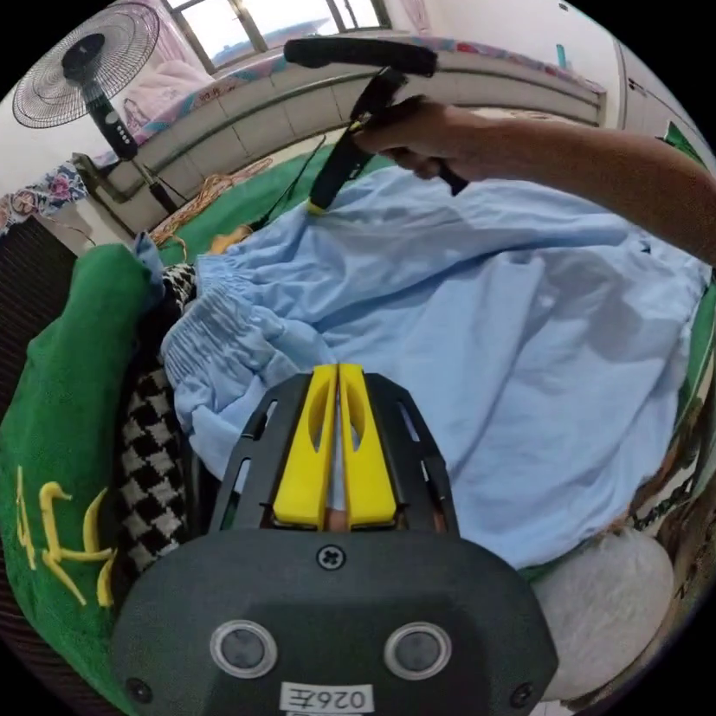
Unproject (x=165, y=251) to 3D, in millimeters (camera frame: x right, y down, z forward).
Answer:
(-420, -246, 408)

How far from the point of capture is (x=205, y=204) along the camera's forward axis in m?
0.453

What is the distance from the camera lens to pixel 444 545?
0.046m

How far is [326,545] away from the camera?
46 mm

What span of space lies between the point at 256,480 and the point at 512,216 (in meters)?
0.299

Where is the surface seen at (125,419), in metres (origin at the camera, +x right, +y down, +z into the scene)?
(-0.186, 0.047, 0.135)

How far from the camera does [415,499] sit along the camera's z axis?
6.4 cm

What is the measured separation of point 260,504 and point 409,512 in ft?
0.142

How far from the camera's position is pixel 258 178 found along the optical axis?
427 mm

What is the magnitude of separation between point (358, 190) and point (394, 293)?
19.9 centimetres

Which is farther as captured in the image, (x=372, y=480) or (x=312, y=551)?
(x=372, y=480)

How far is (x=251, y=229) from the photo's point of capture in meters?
0.349

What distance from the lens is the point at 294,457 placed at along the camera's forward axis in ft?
0.245

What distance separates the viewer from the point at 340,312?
0.215 meters

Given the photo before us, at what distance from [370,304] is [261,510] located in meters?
0.185

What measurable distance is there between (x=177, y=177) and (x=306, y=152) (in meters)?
0.929

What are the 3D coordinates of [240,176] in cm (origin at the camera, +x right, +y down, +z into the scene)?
(-31.1, -50.8, 51.7)

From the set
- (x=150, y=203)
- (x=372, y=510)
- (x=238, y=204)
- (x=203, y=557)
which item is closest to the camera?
(x=203, y=557)

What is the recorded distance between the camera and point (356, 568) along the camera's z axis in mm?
41

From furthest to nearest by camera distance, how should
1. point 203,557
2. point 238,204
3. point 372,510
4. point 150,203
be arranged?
1. point 150,203
2. point 238,204
3. point 372,510
4. point 203,557

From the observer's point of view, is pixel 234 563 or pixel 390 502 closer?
pixel 234 563

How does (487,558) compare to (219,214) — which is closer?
(487,558)

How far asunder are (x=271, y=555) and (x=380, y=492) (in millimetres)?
36
